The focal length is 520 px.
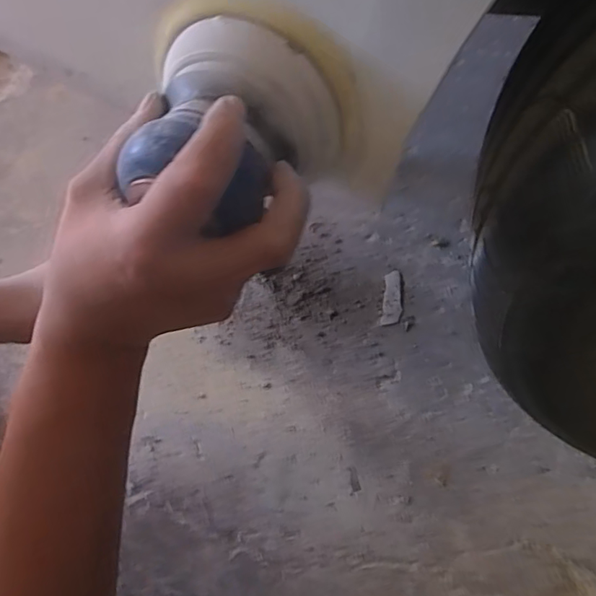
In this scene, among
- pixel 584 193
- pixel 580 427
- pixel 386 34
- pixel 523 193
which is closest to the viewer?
pixel 386 34

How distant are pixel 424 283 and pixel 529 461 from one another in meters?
0.25

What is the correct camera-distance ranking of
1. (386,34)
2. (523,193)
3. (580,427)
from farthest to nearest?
(580,427)
(523,193)
(386,34)

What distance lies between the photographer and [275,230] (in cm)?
22.7

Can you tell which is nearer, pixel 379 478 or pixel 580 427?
pixel 580 427

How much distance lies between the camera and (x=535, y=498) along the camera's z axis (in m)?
0.57

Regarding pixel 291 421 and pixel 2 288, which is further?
pixel 291 421

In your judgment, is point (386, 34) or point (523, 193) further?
point (523, 193)

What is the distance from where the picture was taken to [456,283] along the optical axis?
2.308 ft

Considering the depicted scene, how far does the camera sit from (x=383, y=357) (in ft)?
2.15

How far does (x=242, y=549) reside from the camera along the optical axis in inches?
21.87

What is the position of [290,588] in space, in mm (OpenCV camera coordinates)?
(-8, 290, 537)

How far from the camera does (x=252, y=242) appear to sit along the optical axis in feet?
0.74

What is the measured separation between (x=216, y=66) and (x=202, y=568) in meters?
0.50

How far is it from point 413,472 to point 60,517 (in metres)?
0.41

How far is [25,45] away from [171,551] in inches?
19.30

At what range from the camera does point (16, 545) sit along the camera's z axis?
254 millimetres

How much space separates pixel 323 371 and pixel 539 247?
0.38 metres

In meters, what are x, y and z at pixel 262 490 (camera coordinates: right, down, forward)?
(-0.039, 0.210, 0.582)

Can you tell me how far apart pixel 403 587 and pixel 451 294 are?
34.8cm

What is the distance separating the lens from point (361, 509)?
1.864ft

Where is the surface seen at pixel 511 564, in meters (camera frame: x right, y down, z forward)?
(0.214, 0.267, 0.541)

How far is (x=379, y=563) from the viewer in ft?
1.78
